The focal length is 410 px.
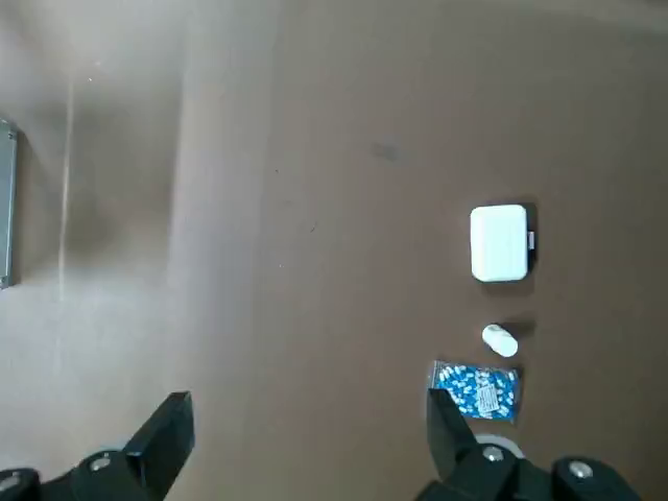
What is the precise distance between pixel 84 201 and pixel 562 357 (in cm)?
76.9

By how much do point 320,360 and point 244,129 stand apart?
366mm

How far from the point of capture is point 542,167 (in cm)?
59.6

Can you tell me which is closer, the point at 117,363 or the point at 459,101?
the point at 459,101

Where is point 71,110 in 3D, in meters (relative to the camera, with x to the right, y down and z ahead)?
(-0.386, -0.208, 0.585)

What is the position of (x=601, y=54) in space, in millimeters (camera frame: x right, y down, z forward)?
(385, -285, 579)

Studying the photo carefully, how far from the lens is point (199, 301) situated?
2.025ft

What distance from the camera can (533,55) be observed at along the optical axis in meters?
0.579

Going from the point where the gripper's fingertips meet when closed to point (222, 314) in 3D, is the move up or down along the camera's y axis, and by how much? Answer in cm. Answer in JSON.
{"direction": "down", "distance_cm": 4.1}

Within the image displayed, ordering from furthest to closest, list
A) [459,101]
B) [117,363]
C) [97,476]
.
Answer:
[117,363], [459,101], [97,476]

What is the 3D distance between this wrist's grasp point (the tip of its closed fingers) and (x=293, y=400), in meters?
0.514

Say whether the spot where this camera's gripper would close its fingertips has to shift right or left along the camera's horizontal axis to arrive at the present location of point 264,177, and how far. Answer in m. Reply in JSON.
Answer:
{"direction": "left", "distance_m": 0.096}

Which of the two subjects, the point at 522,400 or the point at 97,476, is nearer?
the point at 97,476

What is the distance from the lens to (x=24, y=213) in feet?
1.974

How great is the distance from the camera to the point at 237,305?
2.027 ft

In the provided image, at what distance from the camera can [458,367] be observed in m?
0.623

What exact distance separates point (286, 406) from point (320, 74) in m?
0.506

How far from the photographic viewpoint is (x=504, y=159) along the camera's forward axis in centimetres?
59.4

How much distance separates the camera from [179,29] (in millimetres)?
574

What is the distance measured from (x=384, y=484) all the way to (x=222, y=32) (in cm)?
73.6

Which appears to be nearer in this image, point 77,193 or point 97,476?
point 97,476

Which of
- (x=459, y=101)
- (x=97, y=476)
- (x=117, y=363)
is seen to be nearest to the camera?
(x=97, y=476)

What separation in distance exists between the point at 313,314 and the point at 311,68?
14.28 inches

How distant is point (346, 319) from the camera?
621mm

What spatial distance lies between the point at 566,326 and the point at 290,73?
1.851 feet

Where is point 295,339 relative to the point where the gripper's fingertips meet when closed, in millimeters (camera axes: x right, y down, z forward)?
(-52, 80, 468)

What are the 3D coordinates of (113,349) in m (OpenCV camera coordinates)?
(-0.346, 0.151, 0.626)
